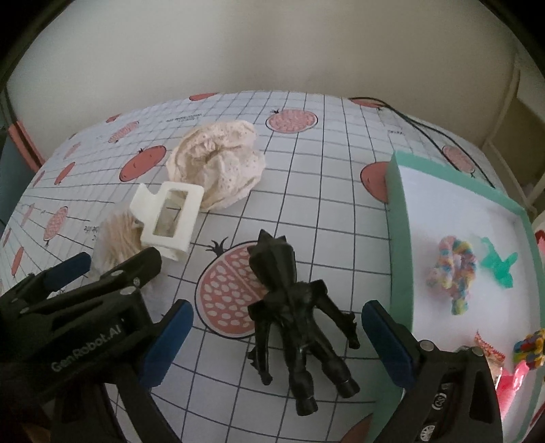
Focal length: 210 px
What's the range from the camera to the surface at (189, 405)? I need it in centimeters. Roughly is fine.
approx. 9 cm
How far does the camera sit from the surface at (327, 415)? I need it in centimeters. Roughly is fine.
approx. 9 cm
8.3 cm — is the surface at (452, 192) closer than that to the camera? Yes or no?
no
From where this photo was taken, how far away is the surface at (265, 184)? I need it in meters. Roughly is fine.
approx. 0.18 m
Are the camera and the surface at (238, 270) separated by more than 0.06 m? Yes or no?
yes
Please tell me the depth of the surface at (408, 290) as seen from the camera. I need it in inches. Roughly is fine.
approx. 4 in
